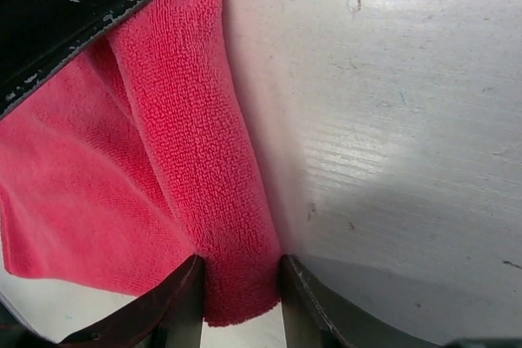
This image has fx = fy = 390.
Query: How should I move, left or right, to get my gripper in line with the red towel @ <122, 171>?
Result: Left!
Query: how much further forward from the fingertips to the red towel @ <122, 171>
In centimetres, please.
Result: About 4.9 cm, forward only.
